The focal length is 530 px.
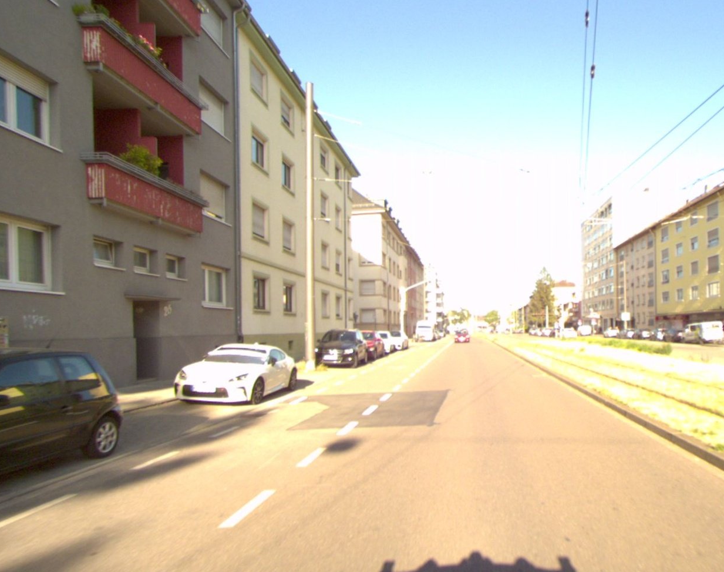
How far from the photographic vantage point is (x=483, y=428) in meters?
8.53

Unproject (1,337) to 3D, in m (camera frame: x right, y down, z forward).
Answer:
(-6.32, 1.03, 11.28)

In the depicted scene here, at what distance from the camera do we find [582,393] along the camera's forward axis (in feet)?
36.8

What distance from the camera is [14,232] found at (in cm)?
1264

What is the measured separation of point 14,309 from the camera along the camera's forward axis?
40.0 feet

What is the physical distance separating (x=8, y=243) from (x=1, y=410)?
6785 millimetres

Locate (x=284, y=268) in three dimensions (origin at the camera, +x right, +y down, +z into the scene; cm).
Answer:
(-336, -77, 2740)

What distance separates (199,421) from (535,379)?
9066mm

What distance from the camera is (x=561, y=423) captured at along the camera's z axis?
26.8 feet

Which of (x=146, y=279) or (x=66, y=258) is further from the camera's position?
(x=146, y=279)

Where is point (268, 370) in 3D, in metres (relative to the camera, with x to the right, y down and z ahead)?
(-2.07, 2.06, 13.46)

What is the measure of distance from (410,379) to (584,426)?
401 inches

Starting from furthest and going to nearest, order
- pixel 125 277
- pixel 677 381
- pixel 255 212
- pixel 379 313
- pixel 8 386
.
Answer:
pixel 379 313
pixel 255 212
pixel 125 277
pixel 677 381
pixel 8 386

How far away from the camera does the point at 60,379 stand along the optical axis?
7373mm

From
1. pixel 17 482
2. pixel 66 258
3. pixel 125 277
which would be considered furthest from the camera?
pixel 125 277

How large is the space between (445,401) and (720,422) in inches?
248

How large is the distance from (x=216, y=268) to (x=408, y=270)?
5576 centimetres

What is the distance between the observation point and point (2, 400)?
273 inches

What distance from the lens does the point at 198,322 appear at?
750 inches

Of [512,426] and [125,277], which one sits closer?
[512,426]

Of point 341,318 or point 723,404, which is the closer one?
point 723,404

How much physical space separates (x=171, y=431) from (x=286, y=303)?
691 inches

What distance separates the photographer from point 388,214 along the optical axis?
59044mm
